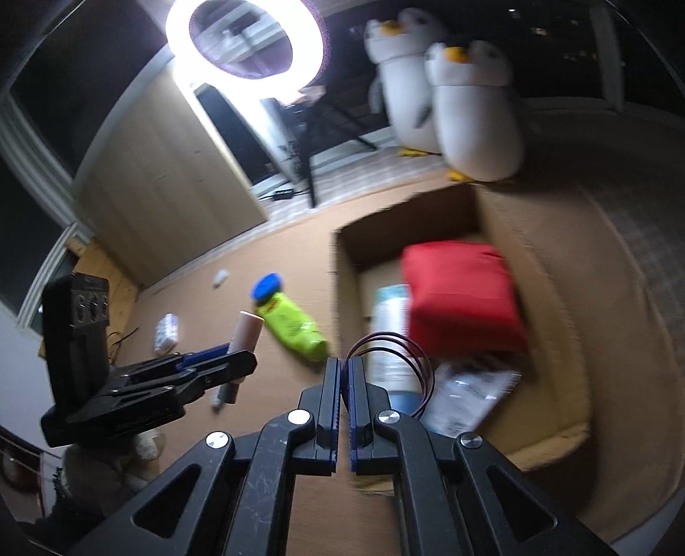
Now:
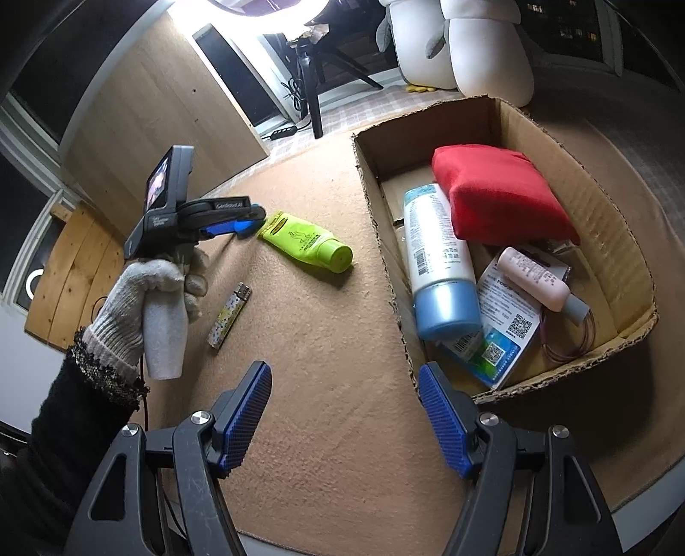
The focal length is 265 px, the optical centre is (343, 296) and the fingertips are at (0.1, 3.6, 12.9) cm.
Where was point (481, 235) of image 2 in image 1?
[435, 347]
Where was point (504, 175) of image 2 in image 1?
[464, 288]
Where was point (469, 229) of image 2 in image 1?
[424, 342]
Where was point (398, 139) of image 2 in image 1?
[376, 231]
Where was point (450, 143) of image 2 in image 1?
[425, 238]
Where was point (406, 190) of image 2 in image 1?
[379, 286]
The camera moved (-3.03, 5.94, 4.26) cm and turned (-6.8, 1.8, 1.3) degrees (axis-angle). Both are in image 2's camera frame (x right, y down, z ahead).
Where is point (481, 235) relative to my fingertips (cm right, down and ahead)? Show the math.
Match in image 1: (435, 347)
Lens distortion: too large to triangulate
Estimated depth ~ 16.0 cm
Right of the camera ~ 9.4 cm
Down from the camera ~ -4.2 cm
From the fingertips = (right, down, depth) - fingertips = (9.4, -4.2, 16.0) - (0.1, 3.6, 12.9) = (9.3, -7.8, 3.1) cm
Between the fingers? no
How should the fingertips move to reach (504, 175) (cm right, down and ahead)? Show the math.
Match in image 1: (464, 288)
Lens distortion: too large to triangulate
Estimated depth ~ 15.8 cm
Right of the camera ~ 12.1 cm
Down from the camera ~ -9.2 cm
From the fingertips = (right, down, depth) - fingertips = (12.1, -9.2, 15.8) - (0.1, 3.6, 12.9) = (12.0, -12.8, 2.9) cm
Between the fingers? no
